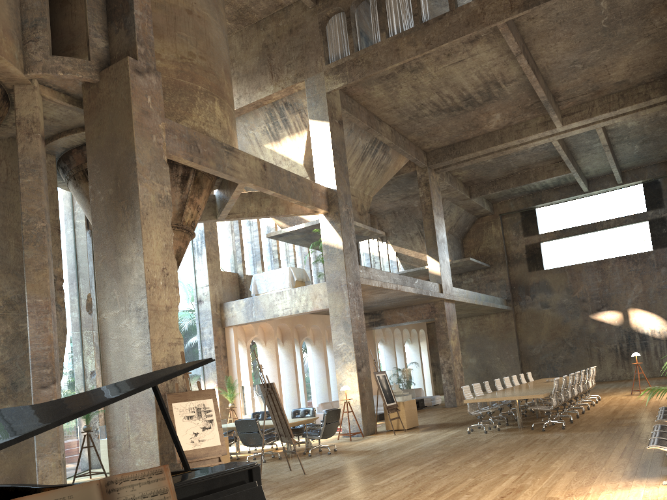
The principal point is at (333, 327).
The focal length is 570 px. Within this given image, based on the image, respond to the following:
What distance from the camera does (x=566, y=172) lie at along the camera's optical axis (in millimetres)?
23625

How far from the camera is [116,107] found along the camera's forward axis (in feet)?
27.8

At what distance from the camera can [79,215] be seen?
13.7 m

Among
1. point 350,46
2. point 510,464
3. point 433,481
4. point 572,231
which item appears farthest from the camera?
point 572,231

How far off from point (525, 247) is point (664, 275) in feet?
20.2

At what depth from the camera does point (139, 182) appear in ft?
26.9

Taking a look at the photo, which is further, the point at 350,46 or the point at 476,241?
the point at 476,241

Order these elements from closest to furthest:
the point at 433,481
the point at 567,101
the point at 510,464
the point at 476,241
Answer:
the point at 433,481 → the point at 510,464 → the point at 567,101 → the point at 476,241

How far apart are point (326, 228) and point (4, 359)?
25.9 ft

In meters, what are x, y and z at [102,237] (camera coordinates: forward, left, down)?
(8.57, 3.46, -1.34)

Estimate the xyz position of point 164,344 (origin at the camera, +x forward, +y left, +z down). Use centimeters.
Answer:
(819, 242, 24)

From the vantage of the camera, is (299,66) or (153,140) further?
(299,66)

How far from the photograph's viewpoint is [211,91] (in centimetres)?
1135

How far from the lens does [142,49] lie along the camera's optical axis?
860 centimetres

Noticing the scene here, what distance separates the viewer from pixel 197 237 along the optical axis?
668 inches

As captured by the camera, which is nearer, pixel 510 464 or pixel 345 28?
pixel 510 464

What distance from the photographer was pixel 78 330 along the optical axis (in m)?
38.7

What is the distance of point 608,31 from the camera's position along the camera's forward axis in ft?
47.0

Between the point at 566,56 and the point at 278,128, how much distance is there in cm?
804

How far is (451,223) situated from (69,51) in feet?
65.7

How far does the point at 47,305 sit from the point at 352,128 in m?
11.9

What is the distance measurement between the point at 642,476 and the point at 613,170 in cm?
2070

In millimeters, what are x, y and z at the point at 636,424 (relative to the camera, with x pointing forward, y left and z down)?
(10976, -5802, 1869)
